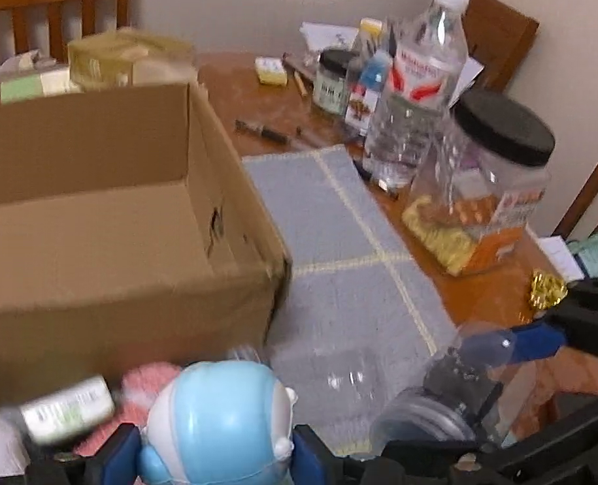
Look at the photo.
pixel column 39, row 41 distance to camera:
40 inches
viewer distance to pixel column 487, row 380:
7 inches
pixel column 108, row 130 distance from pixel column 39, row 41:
35 inches
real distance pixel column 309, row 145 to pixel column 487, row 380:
16 inches
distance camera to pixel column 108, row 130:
15 inches
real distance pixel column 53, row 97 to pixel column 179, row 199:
6 inches
